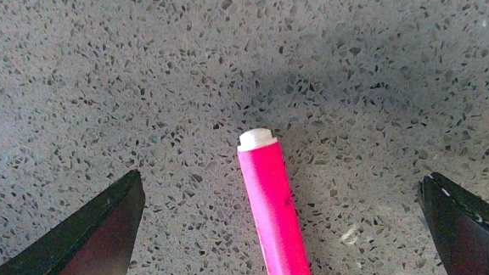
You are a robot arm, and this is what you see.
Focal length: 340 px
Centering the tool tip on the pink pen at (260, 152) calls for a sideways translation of 0.4 centimetres to the left.
